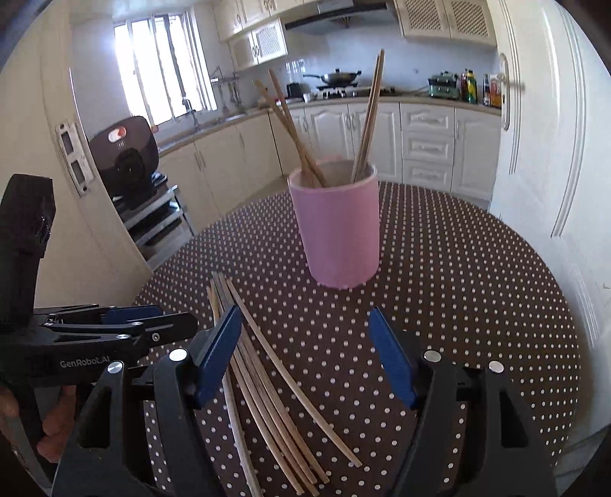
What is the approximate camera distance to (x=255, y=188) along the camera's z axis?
2042 mm

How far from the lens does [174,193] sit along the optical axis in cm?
81.3

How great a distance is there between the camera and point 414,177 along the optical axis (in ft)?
5.325

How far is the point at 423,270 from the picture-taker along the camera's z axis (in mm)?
228

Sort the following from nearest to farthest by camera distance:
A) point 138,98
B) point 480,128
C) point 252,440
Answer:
1. point 252,440
2. point 480,128
3. point 138,98

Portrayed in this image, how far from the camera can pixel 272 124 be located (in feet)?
6.482

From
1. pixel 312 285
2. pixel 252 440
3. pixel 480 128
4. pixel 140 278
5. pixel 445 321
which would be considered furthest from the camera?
pixel 480 128

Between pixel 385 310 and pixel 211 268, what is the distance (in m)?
0.219

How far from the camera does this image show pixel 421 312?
190 millimetres

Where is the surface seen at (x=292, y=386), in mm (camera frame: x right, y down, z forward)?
(-10, 104, 159)

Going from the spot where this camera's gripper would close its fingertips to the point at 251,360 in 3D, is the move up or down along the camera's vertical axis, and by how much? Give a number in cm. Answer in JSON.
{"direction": "down", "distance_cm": 5.6}

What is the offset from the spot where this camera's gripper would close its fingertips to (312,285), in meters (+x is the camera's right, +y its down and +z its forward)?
(0.007, -0.001, 0.113)

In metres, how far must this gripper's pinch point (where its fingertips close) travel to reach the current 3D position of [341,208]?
0.089

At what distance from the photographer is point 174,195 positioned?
2.687 feet

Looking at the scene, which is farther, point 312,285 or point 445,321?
point 312,285

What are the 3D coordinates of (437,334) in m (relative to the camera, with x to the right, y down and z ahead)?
(0.112, 0.071, 0.169)

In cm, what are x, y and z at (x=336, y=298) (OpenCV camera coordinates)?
(3.1, 4.6, 22.6)

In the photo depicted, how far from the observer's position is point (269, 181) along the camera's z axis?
2157 millimetres

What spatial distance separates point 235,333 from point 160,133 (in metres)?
2.276

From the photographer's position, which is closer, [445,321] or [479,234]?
[445,321]

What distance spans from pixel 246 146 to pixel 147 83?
1.205 meters

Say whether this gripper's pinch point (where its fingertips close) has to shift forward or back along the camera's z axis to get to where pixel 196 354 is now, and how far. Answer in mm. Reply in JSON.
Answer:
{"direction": "back", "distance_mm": 54}

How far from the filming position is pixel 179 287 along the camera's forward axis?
0.904 ft

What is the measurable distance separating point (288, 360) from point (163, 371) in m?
0.133

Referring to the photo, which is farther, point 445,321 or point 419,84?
point 419,84

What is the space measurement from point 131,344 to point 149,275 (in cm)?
40.8

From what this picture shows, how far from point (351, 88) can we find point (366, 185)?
6.298 ft
